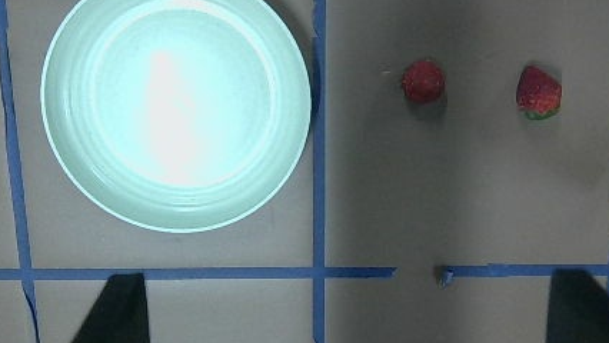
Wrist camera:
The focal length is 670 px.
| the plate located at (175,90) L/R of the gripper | Left. |
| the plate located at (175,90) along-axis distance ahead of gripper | 34 centimeters. |
